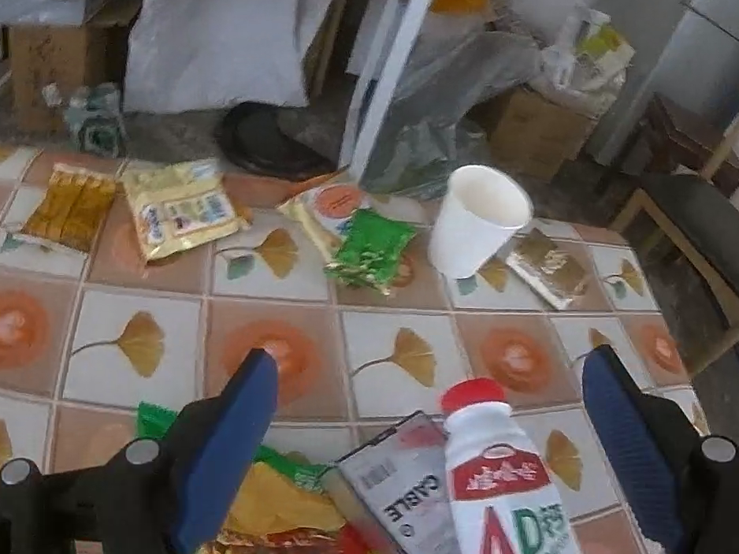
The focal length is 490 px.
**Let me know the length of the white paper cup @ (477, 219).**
Roughly 10.0cm.

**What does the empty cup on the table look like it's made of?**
It looks like it's made of paper.

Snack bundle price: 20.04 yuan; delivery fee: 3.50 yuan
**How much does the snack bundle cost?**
20.04 yuan

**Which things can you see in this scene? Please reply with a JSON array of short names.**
["white cup", "white bottle with red cap", "box marked CABLE", "green packet", "yellow packets", "patterned table", "chair", "cardboard boxes", "plastic bags"]

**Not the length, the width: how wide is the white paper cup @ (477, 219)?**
Something like 6.7cm.

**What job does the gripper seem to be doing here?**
Picking up or sorting tabletop items

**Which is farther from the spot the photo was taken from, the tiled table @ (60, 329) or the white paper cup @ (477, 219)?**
It would be the white paper cup.

